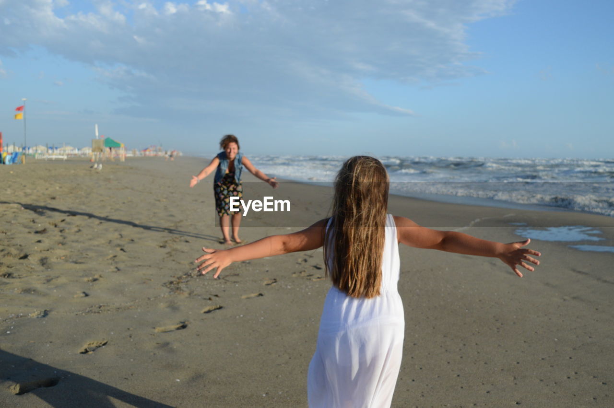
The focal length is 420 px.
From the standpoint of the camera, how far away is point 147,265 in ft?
17.2

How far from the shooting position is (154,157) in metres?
61.7

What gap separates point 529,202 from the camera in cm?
1270

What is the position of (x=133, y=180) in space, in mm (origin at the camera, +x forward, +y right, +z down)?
(15555, -6516, -881)

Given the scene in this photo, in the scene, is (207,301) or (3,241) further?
(3,241)

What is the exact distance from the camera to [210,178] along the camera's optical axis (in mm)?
20062

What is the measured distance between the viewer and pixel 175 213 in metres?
9.05

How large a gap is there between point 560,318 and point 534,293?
739 mm

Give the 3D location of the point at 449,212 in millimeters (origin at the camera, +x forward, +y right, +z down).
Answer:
(10539, 3623, 207)

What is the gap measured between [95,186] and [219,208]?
771cm

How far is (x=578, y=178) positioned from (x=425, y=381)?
2203cm

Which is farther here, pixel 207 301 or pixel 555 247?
pixel 555 247

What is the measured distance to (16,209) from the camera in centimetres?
780

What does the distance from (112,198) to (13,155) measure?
20.5m

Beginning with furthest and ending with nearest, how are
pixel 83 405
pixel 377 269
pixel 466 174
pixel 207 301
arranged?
pixel 466 174 > pixel 207 301 > pixel 83 405 > pixel 377 269

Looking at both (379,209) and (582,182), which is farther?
(582,182)

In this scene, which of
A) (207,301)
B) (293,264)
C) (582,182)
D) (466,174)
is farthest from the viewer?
(466,174)

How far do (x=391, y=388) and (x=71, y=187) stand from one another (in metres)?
12.4

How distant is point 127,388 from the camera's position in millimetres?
2594

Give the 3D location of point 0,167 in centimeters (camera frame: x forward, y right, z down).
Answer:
(1892, -1396, -166)

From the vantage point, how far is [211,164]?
666 cm

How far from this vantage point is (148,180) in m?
15.9

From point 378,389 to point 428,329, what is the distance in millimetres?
2101
